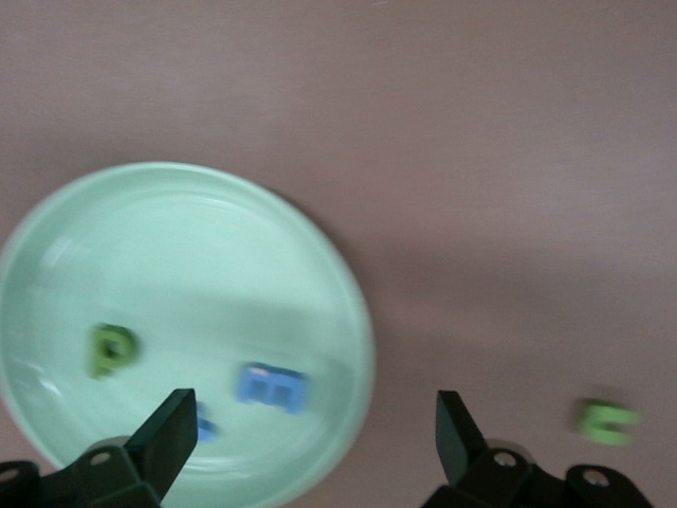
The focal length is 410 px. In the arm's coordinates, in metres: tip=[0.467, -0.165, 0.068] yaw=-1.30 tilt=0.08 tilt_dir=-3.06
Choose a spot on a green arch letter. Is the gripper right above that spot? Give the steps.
Green arch letter: pixel (607, 421)
Where the gripper would land: (324, 352)
Offset right in the picture ≈ 0.168 m
Offset up in the picture ≈ -0.052 m
Picture right, in the arm's axes = (cos(yaw), sin(yaw)) = (cos(-1.30), sin(-1.30)) = (0.267, -0.964)
Picture up, in the arm's axes = (-sin(yaw), cos(yaw)) = (0.964, 0.267)
Move = offset right × picture right + offset up × picture up = 0.168 × (0.267, -0.964) + (-0.052) × (0.964, 0.267) = (-0.005, -0.176) m
New position = tip + move = (0.467, -0.165) + (-0.005, -0.176) = (0.462, -0.341) m
Distance to move = √((-0.005)² + (-0.176)²) = 0.176 m
Lined up (within 0.02 m)? 0.176 ≥ 0.02, so no
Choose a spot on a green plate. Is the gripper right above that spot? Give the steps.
Green plate: pixel (63, 243)
Where the gripper would land: (324, 352)
Offset right in the picture ≈ -0.137 m
Offset up in the picture ≈ 0.062 m
Picture right, in the arm's axes = (cos(yaw), sin(yaw)) = (cos(-1.30), sin(-1.30)) = (0.267, -0.964)
Picture up, in the arm's axes = (-sin(yaw), cos(yaw)) = (0.964, 0.267)
Move = offset right × picture right + offset up × picture up = -0.137 × (0.267, -0.964) + 0.062 × (0.964, 0.267) = (0.023, 0.149) m
New position = tip + move = (0.467, -0.165) + (0.023, 0.149) = (0.490, -0.016) m
Distance to move = √(0.023² + 0.149²) = 0.151 m
Lined up (within 0.02 m)? 0.151 ≥ 0.02, so no
